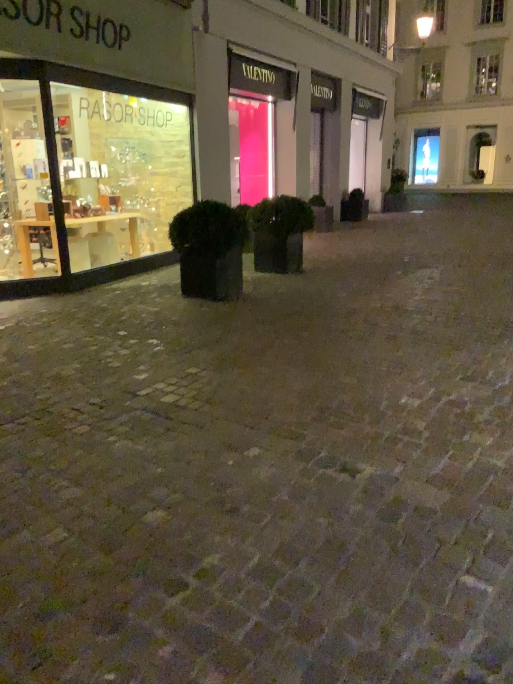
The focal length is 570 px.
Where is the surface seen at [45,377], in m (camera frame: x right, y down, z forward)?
(-1.46, 0.29, 3.95)

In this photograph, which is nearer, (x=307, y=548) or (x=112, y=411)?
(x=307, y=548)

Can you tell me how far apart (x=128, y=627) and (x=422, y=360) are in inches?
113

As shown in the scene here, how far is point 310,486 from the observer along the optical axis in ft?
8.20

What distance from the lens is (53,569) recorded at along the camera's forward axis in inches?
79.1

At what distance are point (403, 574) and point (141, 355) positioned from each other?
2.84 meters

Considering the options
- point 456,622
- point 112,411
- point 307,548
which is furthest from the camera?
point 112,411

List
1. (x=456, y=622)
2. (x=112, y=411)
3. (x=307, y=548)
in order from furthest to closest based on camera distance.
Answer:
(x=112, y=411) > (x=307, y=548) > (x=456, y=622)

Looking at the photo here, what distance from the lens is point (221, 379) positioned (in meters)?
3.82

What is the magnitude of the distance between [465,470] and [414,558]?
713mm

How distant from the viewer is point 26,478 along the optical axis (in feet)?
8.68

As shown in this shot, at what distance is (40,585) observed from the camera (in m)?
1.93

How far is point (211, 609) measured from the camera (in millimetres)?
1802

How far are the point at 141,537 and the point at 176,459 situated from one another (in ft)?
2.05

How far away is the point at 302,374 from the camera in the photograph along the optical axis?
12.6 ft

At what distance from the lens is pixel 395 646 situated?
1.66 meters

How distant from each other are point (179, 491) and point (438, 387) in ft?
6.12

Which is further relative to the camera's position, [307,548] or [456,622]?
[307,548]

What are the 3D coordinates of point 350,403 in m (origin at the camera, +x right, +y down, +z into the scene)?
(0.56, 0.41, 3.36)

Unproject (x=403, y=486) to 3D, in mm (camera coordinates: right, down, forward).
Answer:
(650, 667, 2492)

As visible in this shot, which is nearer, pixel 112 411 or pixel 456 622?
pixel 456 622

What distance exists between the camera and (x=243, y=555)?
206 cm

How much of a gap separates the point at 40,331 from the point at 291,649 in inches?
158
